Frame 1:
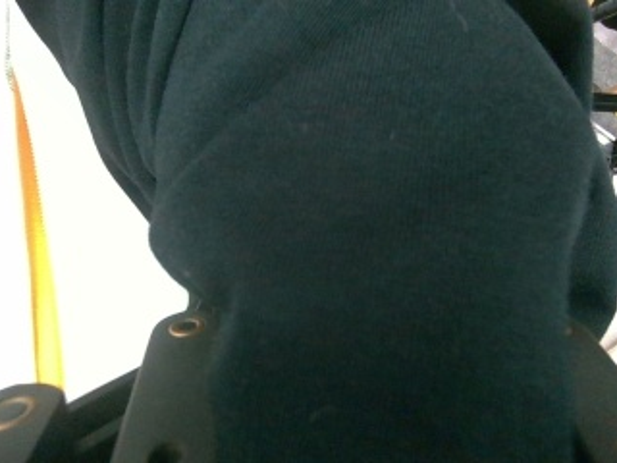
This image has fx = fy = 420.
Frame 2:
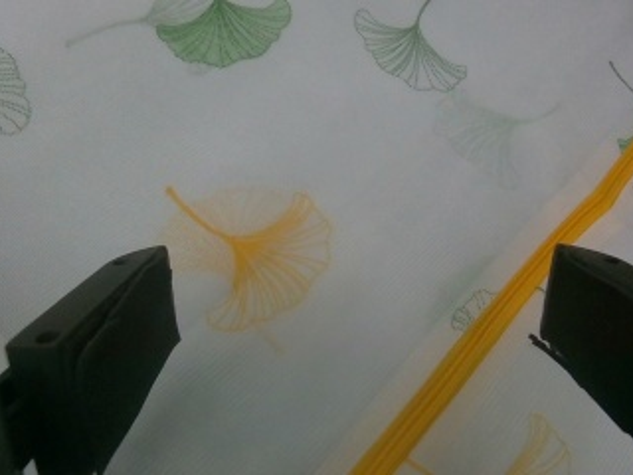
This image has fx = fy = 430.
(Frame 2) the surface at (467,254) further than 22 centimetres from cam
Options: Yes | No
No
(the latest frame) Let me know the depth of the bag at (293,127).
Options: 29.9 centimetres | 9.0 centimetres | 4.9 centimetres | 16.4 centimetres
16.4 centimetres
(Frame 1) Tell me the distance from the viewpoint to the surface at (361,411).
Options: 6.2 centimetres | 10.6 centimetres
6.2 centimetres
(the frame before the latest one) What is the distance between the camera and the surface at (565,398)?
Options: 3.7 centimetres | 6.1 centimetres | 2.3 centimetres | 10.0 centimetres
6.1 centimetres
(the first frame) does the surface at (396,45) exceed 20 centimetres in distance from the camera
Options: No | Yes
No
